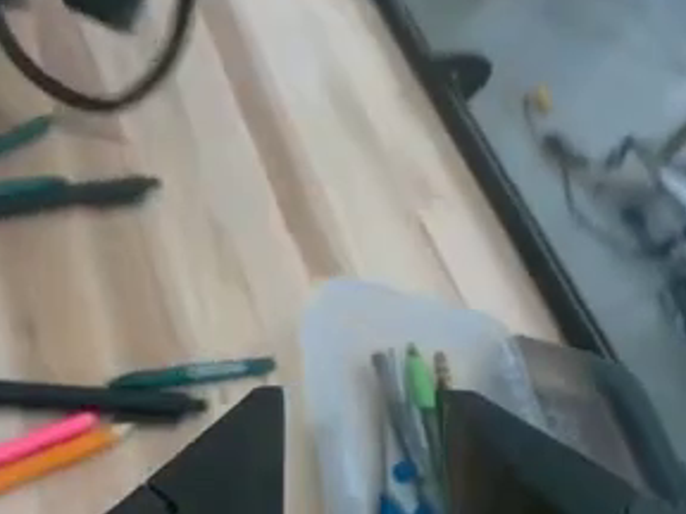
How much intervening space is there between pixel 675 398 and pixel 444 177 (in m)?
2.246

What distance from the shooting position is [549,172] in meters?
3.099

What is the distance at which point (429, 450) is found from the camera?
390 mm

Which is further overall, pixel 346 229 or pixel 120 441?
pixel 346 229

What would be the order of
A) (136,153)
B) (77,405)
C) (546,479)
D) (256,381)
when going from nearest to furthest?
(546,479)
(77,405)
(256,381)
(136,153)

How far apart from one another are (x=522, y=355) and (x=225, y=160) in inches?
8.55

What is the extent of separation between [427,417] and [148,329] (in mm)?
153

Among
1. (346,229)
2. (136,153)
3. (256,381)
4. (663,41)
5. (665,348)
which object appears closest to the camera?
(256,381)

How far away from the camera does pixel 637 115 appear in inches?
150.29

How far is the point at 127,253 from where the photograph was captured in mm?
373

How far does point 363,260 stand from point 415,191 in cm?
11.3

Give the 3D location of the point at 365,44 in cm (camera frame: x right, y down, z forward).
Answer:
(1.8, -18.6, 68.7)

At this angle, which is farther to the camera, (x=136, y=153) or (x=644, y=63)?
(x=644, y=63)

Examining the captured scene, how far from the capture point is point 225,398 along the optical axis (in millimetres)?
354

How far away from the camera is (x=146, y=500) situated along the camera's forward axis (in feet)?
0.229

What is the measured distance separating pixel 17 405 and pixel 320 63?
40.3 cm

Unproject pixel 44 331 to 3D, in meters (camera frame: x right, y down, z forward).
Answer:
(-0.126, 0.032, 0.317)

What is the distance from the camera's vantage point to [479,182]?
2.118 feet

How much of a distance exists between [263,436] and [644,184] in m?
3.520

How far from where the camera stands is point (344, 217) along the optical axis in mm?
502

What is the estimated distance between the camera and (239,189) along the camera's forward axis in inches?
17.93

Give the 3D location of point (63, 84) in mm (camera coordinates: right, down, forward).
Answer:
(-151, -93, 409)

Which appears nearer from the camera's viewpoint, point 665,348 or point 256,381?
point 256,381
